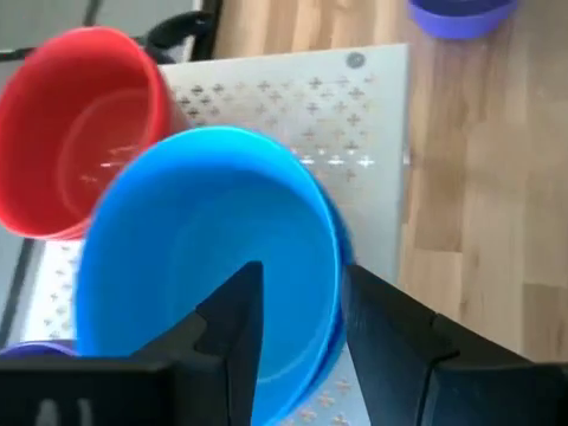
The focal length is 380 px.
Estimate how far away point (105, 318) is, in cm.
16.5
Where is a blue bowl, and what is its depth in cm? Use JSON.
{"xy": [217, 205], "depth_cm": 18.5}
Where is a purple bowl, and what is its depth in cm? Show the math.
Position in the image: (456, 19)
Edges: (414, 20), (504, 20)
Size in pixels = 504 - 414 = 90 px
Real size ≈ 7.2 cm
Distance from the camera = focal length × real size / size in pixels = 380 × 7.2 / 90 = 30.4 cm
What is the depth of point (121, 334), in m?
0.168
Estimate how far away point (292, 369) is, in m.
0.166
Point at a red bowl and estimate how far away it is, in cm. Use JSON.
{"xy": [85, 110], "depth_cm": 23.7}
